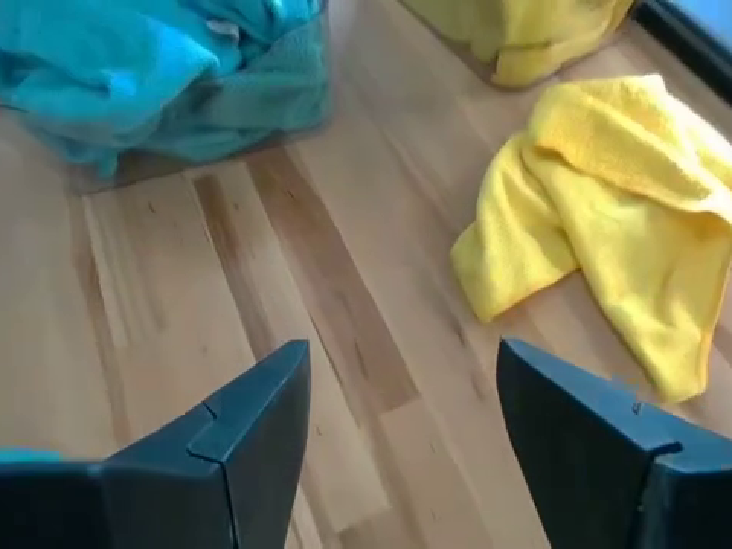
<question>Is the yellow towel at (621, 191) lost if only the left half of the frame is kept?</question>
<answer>yes</answer>
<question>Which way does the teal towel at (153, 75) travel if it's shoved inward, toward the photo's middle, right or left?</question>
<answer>right</answer>
